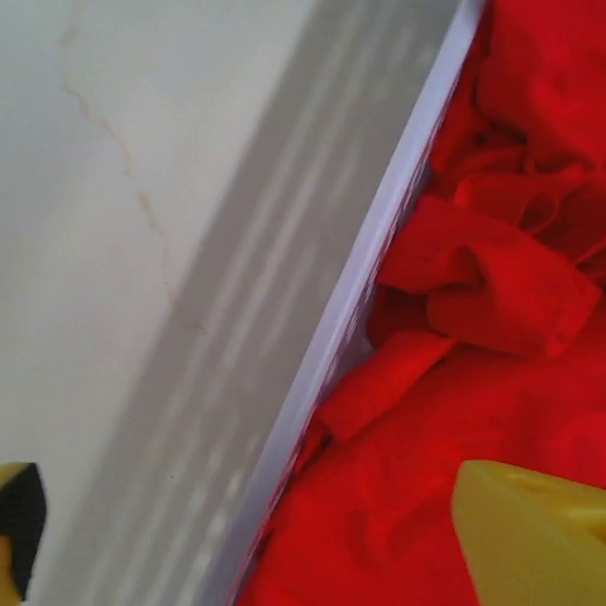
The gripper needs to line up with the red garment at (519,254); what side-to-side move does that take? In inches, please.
right by 2.8
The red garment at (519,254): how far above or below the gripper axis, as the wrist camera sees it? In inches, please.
up by 1.1
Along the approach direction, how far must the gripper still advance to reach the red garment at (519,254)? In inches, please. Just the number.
2.0
